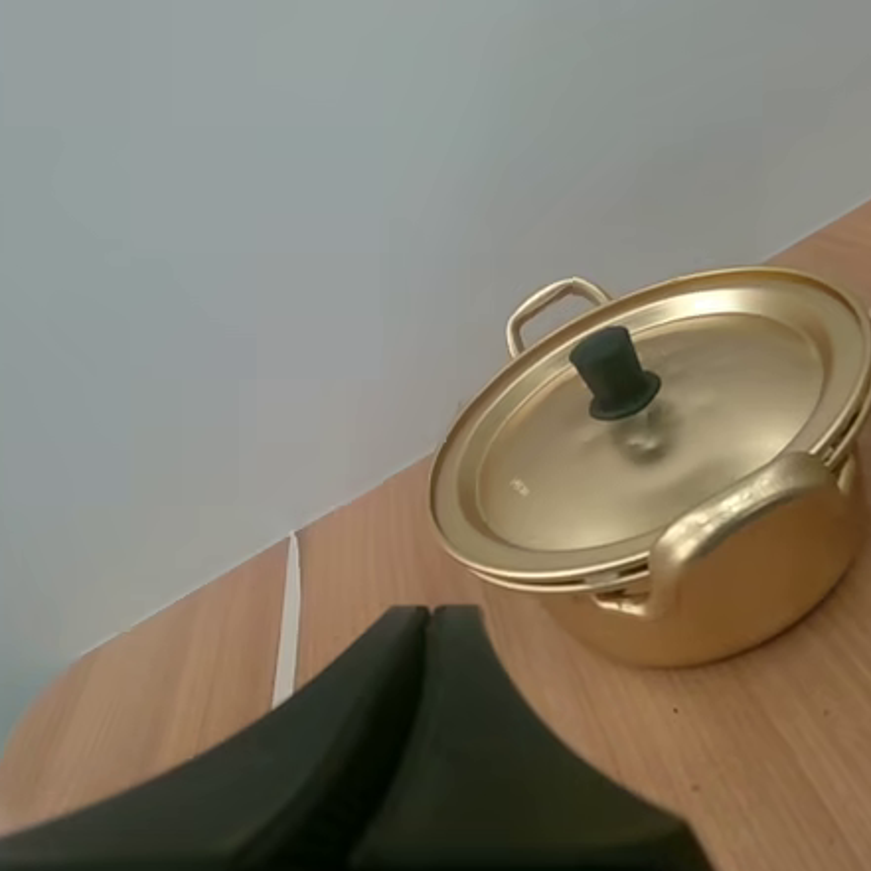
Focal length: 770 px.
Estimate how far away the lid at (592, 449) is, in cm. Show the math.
Actual span ≈ 16.4 cm
Opposite edges: (439, 530), (862, 308)
Apparent span = √((862 - 439)² + (530 - 308)²) = 478 px
Depth = focal length × actual span / apparent span = 770 × 16.4 / 478 = 26.4 cm
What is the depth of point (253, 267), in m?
0.430
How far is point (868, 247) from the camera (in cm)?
43.7
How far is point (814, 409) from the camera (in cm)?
23.0
